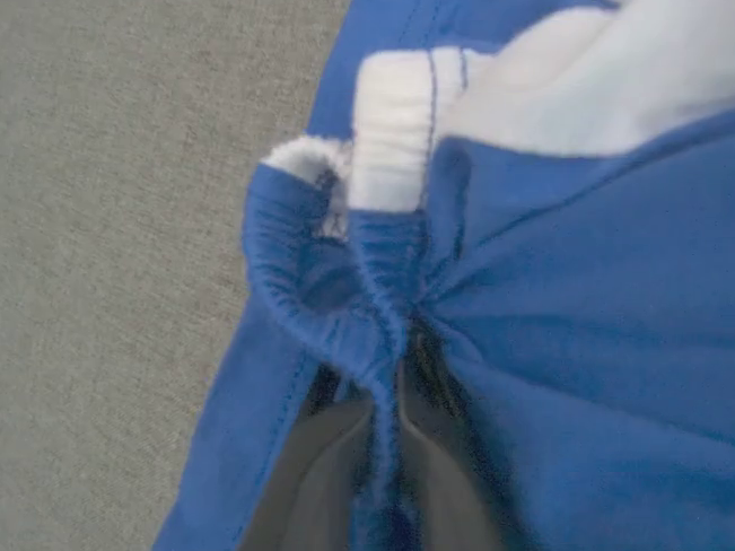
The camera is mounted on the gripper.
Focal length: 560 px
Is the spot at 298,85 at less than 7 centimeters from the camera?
No.

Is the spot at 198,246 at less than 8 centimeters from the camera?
No.

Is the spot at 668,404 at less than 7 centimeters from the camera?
No.

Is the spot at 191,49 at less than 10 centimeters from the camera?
No.

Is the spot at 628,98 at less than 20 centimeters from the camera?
Yes.

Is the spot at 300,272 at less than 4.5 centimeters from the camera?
No.

